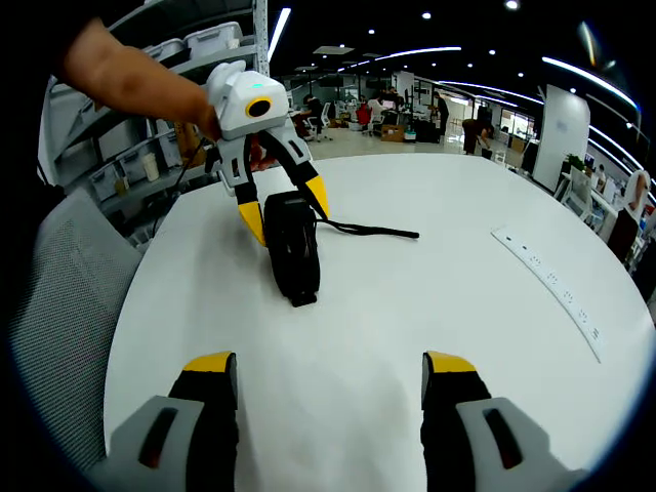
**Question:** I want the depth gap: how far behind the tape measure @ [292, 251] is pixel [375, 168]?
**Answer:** Approximately 311 millimetres.

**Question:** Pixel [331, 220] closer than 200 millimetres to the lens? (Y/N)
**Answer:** N.

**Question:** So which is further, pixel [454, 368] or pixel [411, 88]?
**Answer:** Pixel [411, 88].

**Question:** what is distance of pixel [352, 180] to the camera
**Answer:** Approximately 432 millimetres.

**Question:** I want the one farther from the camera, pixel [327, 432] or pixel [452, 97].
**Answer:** Pixel [452, 97].

